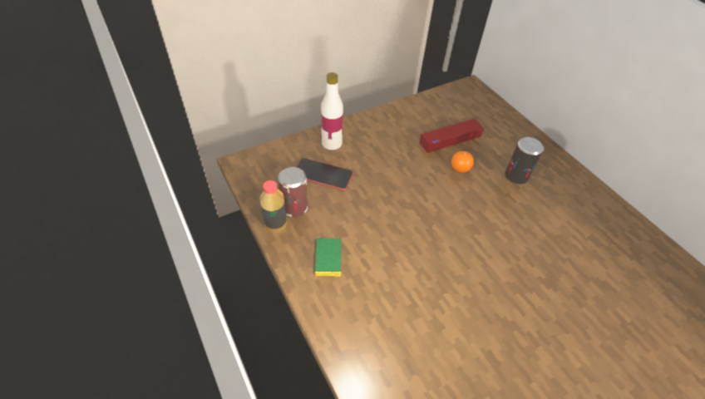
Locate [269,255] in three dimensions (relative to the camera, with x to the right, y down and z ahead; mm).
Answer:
(-196, 133, 1058)

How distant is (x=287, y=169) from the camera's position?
3.516 ft

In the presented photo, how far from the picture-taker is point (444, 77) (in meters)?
2.62

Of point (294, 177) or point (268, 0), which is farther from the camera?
point (268, 0)

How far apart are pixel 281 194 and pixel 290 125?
75.2cm

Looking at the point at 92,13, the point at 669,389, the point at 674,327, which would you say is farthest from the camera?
the point at 674,327

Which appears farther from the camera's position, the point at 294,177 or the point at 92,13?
the point at 294,177

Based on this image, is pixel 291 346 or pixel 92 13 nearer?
pixel 92 13

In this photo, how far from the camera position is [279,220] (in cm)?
107.2

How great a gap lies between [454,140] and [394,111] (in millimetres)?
224

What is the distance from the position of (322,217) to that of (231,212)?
894mm

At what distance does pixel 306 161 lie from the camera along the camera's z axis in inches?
49.27

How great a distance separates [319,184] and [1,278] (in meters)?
1.36

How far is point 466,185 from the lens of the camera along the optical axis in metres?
1.23

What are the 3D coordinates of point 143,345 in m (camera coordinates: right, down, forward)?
(-0.718, 0.501, 1.531)

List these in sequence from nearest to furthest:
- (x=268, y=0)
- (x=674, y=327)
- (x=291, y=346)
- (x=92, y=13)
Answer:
1. (x=92, y=13)
2. (x=674, y=327)
3. (x=268, y=0)
4. (x=291, y=346)

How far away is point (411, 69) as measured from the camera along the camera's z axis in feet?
6.08

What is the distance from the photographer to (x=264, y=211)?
104.5 centimetres

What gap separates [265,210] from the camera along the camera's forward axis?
1040mm

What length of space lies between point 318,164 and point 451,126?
416 mm

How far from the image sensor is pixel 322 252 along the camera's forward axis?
1040 millimetres

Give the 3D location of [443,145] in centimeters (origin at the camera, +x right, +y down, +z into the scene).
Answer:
(26.7, -16.0, 130.9)

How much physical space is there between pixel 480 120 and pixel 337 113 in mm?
496
